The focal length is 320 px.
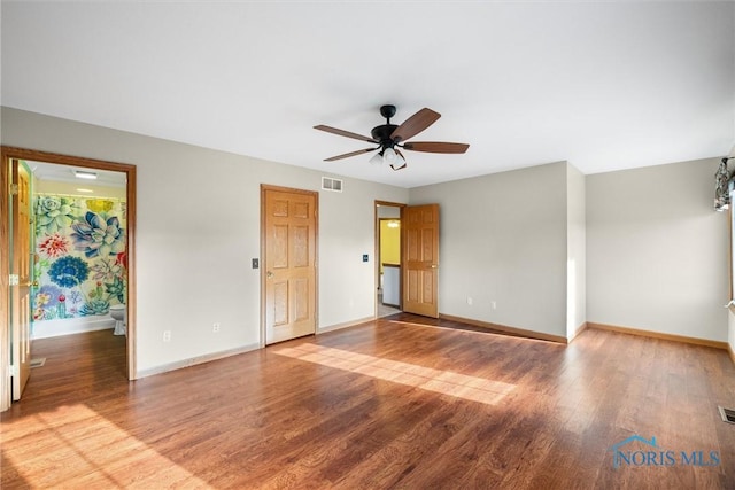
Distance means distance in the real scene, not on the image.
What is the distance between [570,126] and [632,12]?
1.64 meters

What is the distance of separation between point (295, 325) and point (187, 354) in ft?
4.59

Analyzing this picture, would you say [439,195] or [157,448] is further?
[439,195]

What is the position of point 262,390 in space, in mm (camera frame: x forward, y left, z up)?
(2932, 958, -1330)

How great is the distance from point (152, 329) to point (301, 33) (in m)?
3.15

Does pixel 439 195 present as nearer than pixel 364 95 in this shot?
No

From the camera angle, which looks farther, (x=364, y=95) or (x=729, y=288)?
(x=729, y=288)

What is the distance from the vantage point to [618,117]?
9.36ft

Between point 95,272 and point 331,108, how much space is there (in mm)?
4885

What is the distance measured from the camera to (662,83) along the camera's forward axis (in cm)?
226

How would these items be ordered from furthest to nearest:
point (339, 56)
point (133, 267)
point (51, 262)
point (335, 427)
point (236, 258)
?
1. point (51, 262)
2. point (236, 258)
3. point (133, 267)
4. point (335, 427)
5. point (339, 56)

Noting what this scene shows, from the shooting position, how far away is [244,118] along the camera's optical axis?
289 centimetres

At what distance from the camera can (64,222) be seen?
4812 mm

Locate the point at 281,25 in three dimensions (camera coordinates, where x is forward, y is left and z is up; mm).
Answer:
(1681, 447, 1147)

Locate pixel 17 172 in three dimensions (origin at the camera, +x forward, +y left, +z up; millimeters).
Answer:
(2723, 2962, 613)

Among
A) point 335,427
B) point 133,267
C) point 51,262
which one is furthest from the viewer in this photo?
point 51,262

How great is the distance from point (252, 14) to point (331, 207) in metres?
3.43

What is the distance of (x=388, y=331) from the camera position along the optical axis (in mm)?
4969

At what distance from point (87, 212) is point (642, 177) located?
8320 mm

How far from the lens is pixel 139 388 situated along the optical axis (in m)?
2.97

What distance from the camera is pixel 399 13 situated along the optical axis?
158cm

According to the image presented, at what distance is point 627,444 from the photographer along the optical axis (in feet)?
6.97

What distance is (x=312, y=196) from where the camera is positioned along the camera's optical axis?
4.74 metres
